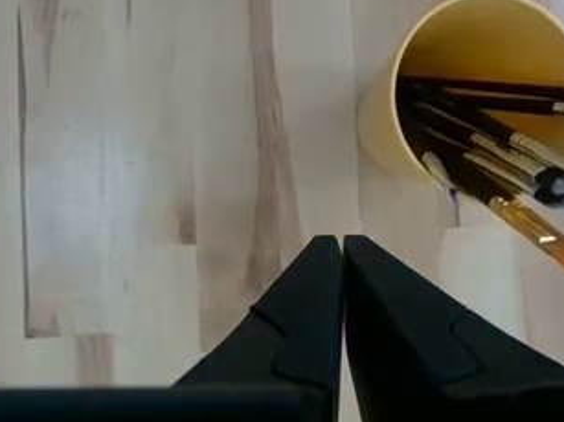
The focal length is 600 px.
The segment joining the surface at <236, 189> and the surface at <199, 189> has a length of 2cm.
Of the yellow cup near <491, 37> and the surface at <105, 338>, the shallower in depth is the yellow cup near <491, 37>.
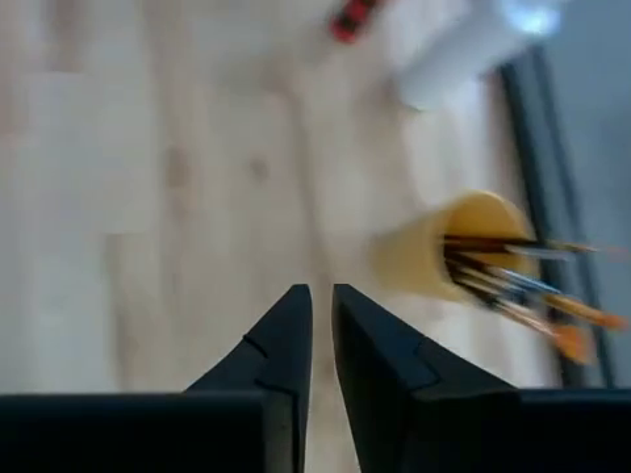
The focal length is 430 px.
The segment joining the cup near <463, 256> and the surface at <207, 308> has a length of 20cm.
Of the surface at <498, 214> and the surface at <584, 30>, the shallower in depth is the surface at <498, 214>.
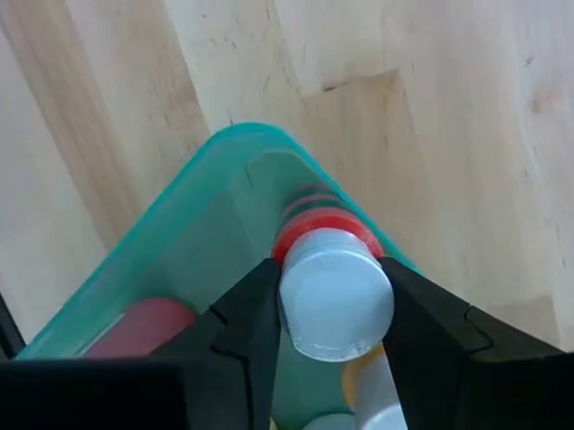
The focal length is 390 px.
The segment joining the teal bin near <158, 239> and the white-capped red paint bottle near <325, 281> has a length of 13cm.
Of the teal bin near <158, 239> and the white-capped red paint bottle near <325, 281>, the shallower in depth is the white-capped red paint bottle.
